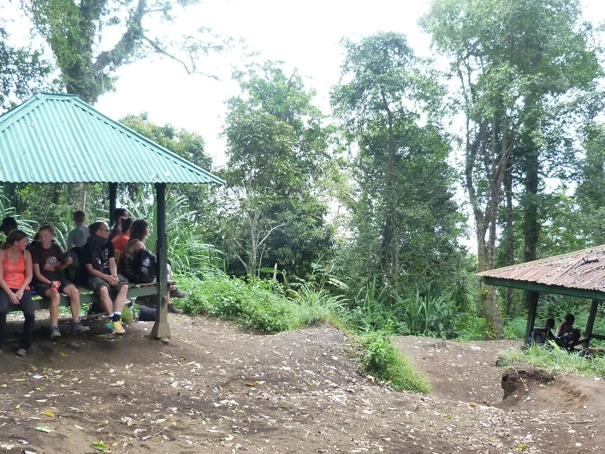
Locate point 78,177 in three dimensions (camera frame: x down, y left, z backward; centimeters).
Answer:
(-51, 232, -592)

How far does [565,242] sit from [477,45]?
24.9 ft

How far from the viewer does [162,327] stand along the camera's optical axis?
705cm

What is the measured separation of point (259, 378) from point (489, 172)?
39.0ft

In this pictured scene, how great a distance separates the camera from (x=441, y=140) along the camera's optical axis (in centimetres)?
1558

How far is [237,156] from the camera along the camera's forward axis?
15.0 m

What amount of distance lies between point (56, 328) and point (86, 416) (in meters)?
1.89

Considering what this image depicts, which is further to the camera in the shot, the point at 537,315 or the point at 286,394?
the point at 537,315

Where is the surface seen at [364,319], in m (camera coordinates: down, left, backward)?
(2.32, -1.54, -14.00)

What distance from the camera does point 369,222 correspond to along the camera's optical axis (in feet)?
50.1

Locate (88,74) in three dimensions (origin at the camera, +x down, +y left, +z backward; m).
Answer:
(-4.04, 5.65, -15.08)

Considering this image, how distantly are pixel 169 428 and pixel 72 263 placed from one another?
8.83ft

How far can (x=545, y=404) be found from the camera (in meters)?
6.94

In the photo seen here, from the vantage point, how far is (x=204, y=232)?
15.9 m

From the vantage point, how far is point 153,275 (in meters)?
7.29

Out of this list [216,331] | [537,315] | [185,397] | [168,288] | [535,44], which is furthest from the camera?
[537,315]

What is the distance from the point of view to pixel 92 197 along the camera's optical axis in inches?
590

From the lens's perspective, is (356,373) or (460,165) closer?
(356,373)

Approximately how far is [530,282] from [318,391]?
494cm

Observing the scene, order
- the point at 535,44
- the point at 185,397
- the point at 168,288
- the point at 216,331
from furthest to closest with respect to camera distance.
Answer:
the point at 535,44
the point at 216,331
the point at 168,288
the point at 185,397

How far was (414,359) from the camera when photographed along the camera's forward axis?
10.3m

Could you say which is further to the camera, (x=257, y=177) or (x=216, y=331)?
(x=257, y=177)

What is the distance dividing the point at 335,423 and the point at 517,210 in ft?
46.2
